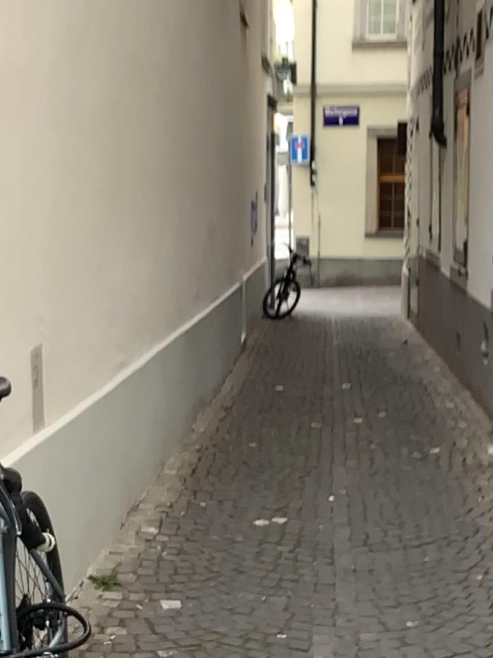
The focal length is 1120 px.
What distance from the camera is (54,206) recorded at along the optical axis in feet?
13.2

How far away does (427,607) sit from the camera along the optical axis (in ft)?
13.6

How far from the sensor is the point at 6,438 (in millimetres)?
3648

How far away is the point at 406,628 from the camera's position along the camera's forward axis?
12.9 feet

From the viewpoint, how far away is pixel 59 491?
4.17 m

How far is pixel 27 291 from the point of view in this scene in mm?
3712

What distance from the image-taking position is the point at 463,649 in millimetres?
3731

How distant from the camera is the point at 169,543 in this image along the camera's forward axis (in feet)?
16.0
